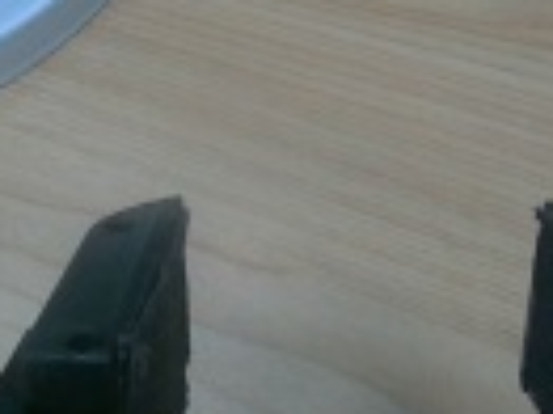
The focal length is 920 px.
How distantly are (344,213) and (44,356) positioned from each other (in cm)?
11.6

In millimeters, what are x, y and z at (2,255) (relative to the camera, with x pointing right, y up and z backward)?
(-53, -10, -178)

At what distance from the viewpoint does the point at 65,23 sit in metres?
0.211

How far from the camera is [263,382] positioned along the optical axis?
0.533ft

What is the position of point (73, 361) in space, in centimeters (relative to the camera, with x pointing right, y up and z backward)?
(-1.6, -1.3, -7.4)

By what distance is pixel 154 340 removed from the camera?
86mm

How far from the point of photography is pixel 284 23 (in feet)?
0.716

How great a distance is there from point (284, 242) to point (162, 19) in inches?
2.78

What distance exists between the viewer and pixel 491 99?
204 millimetres

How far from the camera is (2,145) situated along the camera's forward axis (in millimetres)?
194

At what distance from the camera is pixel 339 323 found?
170mm

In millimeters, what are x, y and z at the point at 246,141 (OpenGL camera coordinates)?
(-6, 14, -196)

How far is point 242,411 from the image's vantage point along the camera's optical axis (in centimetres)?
15.9

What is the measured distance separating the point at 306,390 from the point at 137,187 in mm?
56

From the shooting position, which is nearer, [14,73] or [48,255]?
[48,255]

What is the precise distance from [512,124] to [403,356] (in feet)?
0.207

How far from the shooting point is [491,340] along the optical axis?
16.8 cm

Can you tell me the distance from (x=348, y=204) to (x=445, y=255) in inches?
0.87
